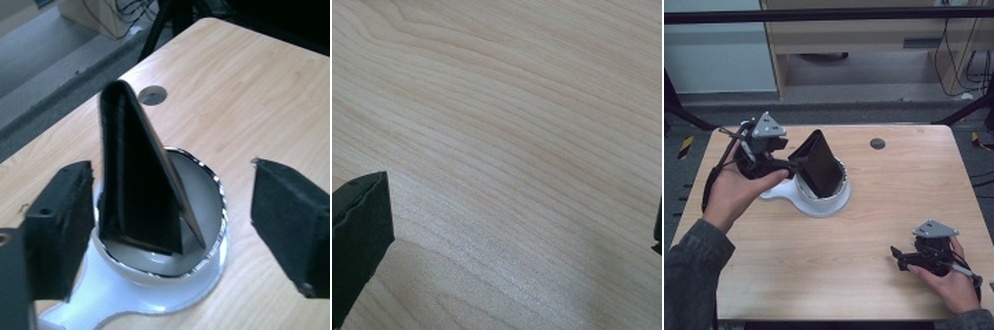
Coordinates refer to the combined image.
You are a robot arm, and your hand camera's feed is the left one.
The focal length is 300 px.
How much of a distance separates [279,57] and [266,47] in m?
0.04

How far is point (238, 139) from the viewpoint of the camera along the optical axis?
434mm

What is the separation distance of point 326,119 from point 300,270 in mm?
424

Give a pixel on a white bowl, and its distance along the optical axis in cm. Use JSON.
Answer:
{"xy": [209, 206], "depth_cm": 31.2}

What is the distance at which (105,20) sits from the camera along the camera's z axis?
1566 mm

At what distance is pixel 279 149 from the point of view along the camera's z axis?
1.375 feet

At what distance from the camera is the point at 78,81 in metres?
1.47

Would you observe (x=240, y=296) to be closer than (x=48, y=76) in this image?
Yes

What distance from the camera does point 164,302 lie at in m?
0.31

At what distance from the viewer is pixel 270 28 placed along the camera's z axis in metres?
0.99

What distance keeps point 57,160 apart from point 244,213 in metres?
0.28

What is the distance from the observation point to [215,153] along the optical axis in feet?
1.39

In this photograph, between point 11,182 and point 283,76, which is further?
point 283,76

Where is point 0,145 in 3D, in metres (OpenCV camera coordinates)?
(-0.728, -0.088, 1.267)

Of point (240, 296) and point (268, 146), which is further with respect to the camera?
point (268, 146)

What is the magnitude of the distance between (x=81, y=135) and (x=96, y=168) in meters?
0.07

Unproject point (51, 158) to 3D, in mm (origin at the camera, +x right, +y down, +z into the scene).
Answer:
(-173, -9, 443)

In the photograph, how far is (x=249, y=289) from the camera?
318 mm

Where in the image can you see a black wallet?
(141, 179)
